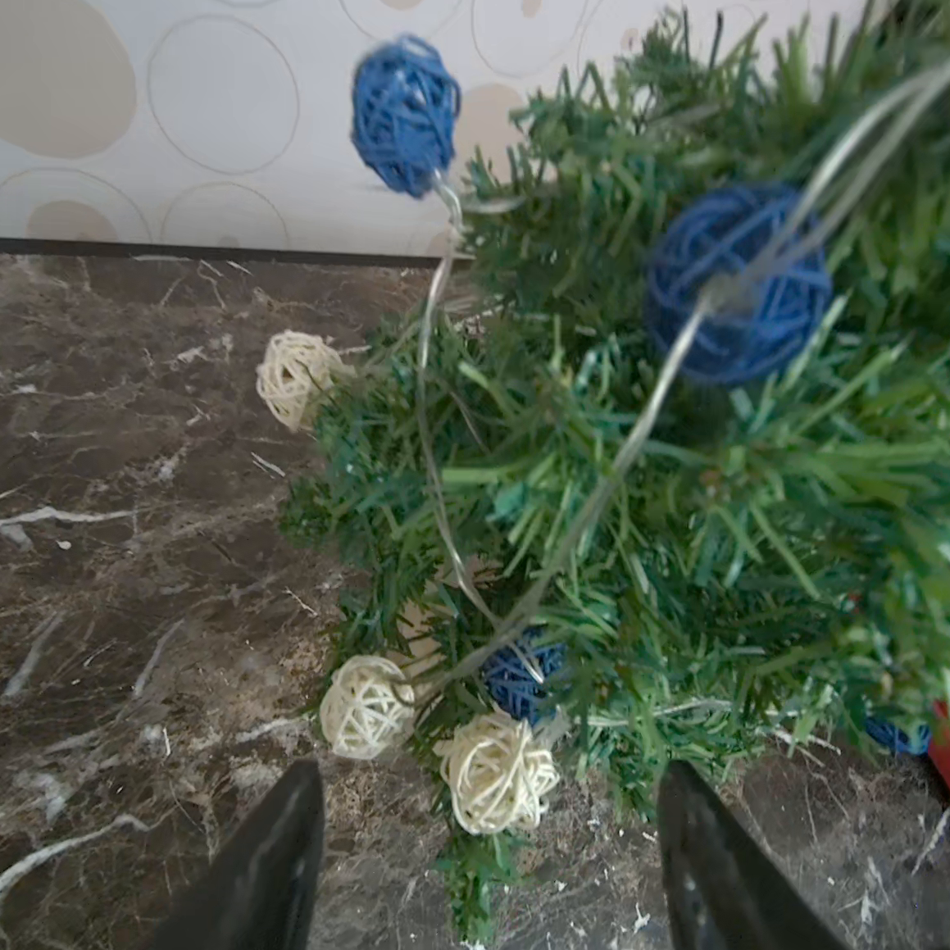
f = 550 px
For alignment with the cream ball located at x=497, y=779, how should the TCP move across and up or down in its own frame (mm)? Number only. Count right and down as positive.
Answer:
(2, 47)
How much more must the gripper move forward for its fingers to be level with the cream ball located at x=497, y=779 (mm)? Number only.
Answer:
36
